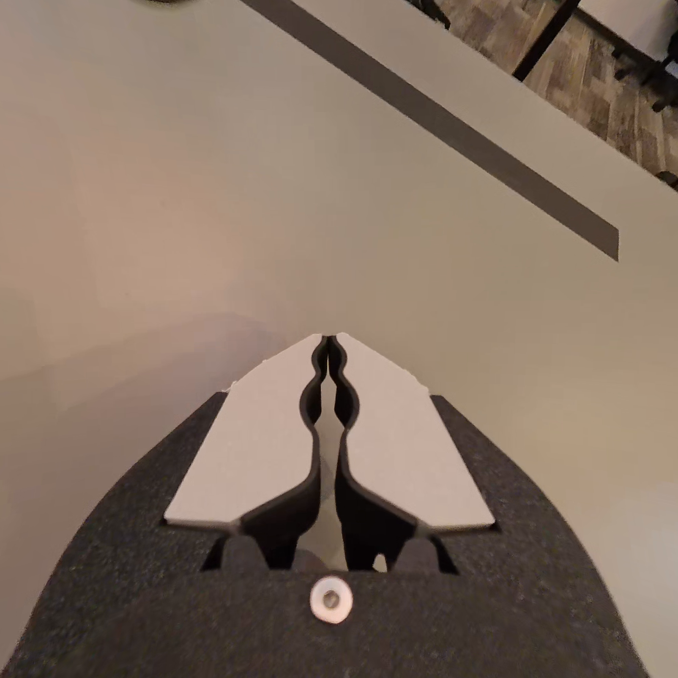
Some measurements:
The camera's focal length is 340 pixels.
* **depth separation the point at <173, 352> to the point at <56, 153>:** 0.024 meters
* **farther from lens, the point at <143, 227> or the point at <389, 43>:** The point at <389, 43>
* **range the point at <652, 321> to the point at <173, 352>:** 0.358 meters
